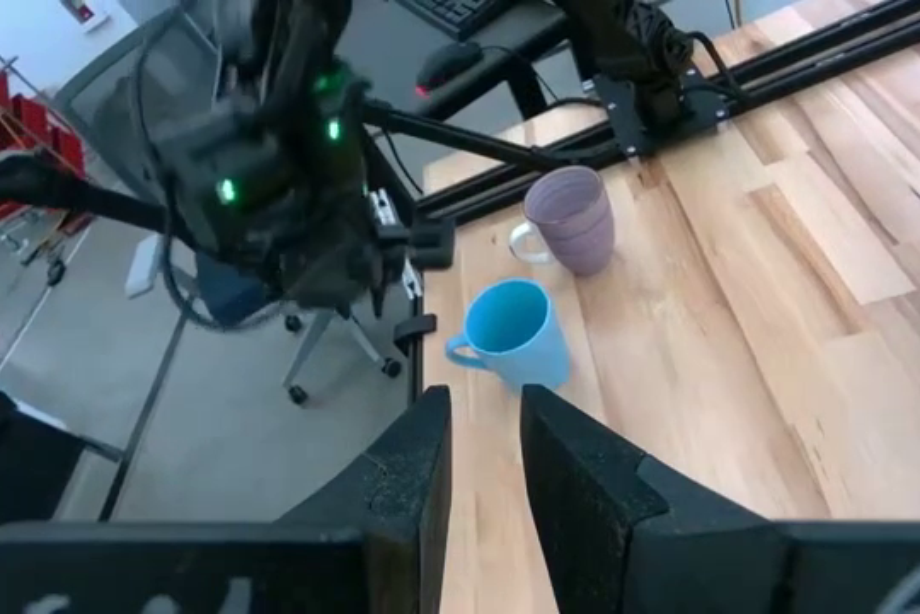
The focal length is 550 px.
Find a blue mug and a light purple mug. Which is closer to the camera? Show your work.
Blue mug: pixel (523, 352), depth ≈ 50.1 cm
Light purple mug: pixel (566, 205), depth ≈ 59.7 cm
Depths: 50.1 < 59.7
Closer: blue mug
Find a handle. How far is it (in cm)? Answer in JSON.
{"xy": [532, 256], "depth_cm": 63.1}
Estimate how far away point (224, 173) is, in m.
0.328
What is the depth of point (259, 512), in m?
1.749
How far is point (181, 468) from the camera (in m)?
2.052
